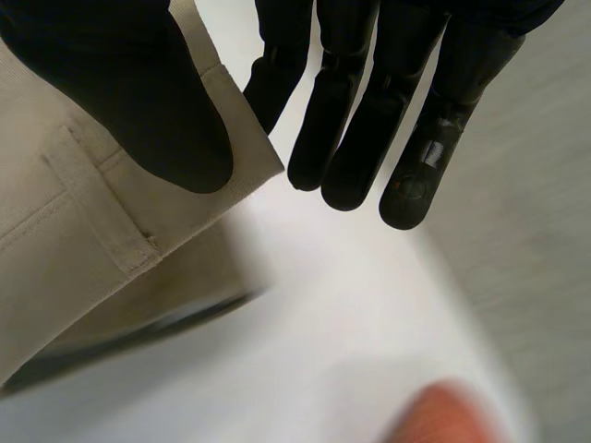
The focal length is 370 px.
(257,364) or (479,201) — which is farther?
(479,201)

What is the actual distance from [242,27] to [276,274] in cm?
47.6

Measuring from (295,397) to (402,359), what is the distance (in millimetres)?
203

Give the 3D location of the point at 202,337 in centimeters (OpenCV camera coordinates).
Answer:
(-6.7, 8.9, 27.3)

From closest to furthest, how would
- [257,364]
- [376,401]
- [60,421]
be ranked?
[60,421]
[257,364]
[376,401]

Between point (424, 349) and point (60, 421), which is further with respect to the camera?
point (424, 349)

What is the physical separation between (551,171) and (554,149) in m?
0.03

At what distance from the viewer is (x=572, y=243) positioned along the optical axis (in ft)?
1.62

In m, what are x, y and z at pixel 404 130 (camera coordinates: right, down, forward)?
(0.182, -0.143, 0.588)

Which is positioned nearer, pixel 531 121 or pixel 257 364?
pixel 257 364

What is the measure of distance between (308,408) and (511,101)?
0.49 metres

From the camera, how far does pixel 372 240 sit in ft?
1.86

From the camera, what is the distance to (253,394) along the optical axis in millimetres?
278

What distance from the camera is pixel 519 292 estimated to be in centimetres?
53.7

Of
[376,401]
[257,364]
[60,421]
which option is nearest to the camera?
[60,421]

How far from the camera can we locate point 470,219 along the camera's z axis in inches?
22.17

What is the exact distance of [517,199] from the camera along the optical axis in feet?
1.72

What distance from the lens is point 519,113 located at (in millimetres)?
509

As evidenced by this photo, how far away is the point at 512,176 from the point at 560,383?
307 mm

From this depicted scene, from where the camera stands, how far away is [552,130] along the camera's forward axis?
0.49m

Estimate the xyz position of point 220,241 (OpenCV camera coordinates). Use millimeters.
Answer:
(-66, 21, 332)

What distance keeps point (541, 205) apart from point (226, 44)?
0.52 meters

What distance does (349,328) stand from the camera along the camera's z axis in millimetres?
409
